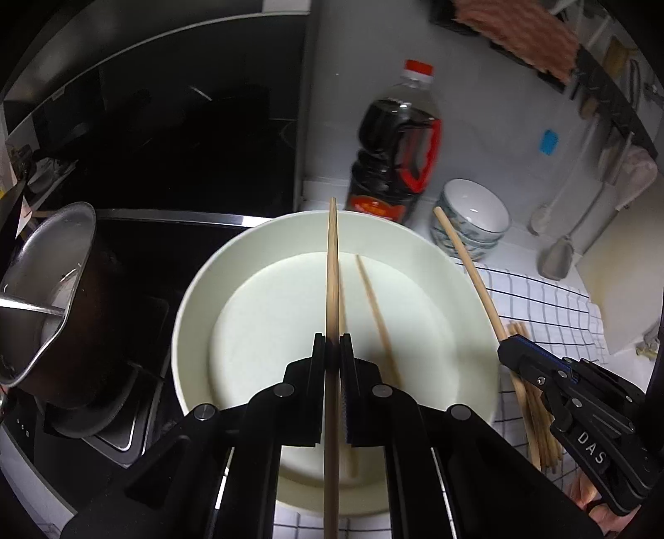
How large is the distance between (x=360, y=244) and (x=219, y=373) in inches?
8.34

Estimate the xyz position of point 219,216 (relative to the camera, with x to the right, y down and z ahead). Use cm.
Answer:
(-17.4, -9.4, 35.7)

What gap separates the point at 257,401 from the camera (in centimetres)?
7.2

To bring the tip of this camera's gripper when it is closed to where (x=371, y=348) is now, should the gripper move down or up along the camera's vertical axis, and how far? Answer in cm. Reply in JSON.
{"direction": "down", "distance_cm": 3.6}

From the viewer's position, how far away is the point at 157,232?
0.336 metres

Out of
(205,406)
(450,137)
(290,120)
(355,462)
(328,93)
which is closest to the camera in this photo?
(205,406)

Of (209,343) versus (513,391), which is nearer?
(209,343)

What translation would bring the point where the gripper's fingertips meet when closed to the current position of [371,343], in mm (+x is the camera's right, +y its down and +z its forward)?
(39, 32, 119)

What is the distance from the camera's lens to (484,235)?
0.976 feet

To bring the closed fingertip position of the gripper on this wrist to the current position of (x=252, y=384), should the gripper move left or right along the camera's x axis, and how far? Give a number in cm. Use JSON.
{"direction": "left", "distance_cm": 7.2}

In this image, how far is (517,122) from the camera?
10.29 inches

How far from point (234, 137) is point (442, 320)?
0.334 meters

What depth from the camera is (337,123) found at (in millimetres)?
322

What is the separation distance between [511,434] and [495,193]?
38.8 cm

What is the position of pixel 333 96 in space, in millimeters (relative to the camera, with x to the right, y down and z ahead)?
(2, -249, 288)

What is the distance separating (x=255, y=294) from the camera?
10.43 inches

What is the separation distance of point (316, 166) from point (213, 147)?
16.9cm

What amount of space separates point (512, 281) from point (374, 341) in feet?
0.897

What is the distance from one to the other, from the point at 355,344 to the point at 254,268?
0.136 metres

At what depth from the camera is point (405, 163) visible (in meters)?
0.267

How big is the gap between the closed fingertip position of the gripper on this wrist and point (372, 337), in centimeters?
13.2

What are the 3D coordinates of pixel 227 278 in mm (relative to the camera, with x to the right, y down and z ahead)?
(-106, 2, 243)

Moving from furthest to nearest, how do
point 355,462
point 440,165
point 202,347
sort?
point 440,165
point 202,347
point 355,462

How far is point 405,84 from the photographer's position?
0.681ft

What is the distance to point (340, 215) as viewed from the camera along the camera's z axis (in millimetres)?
282

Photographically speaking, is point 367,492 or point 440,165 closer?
point 367,492

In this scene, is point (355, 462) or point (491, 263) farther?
point (491, 263)
